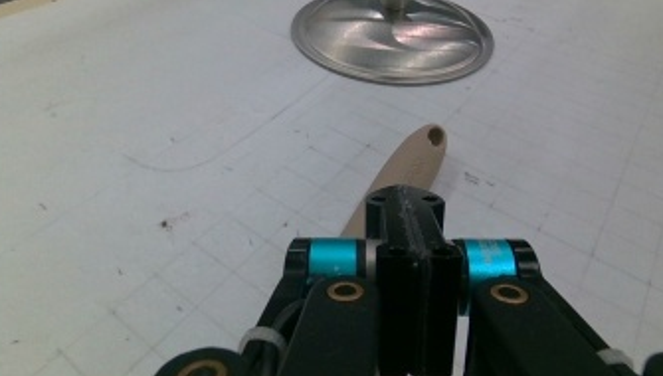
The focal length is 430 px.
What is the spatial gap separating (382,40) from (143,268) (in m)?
0.217

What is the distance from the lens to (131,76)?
10.91 inches

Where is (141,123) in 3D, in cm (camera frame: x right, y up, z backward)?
(-10.4, 3.5, -24.4)

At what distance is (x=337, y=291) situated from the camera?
6.5 centimetres

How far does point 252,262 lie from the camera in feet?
0.588

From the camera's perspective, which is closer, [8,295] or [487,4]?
[8,295]

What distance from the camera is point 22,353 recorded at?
6.00 inches

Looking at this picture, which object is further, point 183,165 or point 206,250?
point 183,165

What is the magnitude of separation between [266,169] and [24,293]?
110 mm

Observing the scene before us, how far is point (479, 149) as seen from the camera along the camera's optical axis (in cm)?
23.1

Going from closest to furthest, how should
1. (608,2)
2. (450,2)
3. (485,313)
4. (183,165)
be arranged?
(485,313), (183,165), (450,2), (608,2)

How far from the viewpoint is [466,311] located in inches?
2.93

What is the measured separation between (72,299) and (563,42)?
35.0 centimetres

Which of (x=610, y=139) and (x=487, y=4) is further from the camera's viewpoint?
(x=487, y=4)

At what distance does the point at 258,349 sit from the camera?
6.0 cm

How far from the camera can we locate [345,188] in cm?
20.9

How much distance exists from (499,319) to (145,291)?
14.8 cm

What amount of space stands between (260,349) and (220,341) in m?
0.105

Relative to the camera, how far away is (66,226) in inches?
7.56

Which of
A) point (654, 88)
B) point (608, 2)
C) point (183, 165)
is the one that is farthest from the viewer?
point (608, 2)

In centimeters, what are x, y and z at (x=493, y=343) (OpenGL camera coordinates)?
(2.3, -2.2, -5.8)

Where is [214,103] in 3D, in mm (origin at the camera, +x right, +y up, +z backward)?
(-67, 49, -257)

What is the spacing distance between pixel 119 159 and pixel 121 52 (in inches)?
4.37
